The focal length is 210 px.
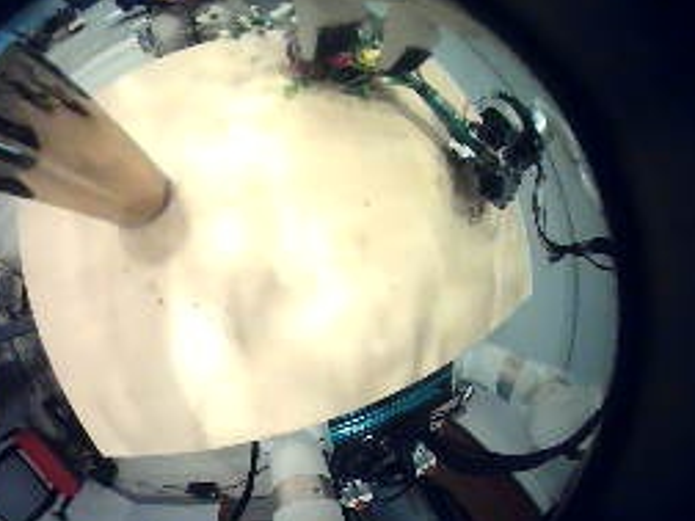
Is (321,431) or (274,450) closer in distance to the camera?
(274,450)

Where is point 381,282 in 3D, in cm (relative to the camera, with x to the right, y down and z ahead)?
(5.2, 3.2, 33.4)

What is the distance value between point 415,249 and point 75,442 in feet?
6.536

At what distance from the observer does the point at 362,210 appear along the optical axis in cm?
32.8

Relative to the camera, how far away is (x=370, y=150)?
0.348 m

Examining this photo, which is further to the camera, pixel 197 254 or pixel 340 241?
pixel 340 241

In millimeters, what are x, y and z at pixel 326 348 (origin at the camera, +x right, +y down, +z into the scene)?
(-23, 126, 290)

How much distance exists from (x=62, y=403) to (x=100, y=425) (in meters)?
1.298

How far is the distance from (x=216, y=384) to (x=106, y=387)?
0.207m

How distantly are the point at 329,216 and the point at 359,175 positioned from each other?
0.289 feet

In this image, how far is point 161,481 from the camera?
1.536 feet

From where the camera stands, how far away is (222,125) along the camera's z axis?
25.0cm

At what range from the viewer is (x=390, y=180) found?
35.7 centimetres

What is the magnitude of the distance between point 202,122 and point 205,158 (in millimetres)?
68

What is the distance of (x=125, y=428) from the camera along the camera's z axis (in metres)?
0.123

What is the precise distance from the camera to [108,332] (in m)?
0.143

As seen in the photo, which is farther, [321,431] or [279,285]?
[321,431]

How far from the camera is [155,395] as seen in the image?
166 millimetres

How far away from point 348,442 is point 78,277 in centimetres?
61.7

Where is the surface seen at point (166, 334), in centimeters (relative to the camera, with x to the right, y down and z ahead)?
(-23.4, 9.5, 18.9)

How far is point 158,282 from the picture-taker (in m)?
0.191
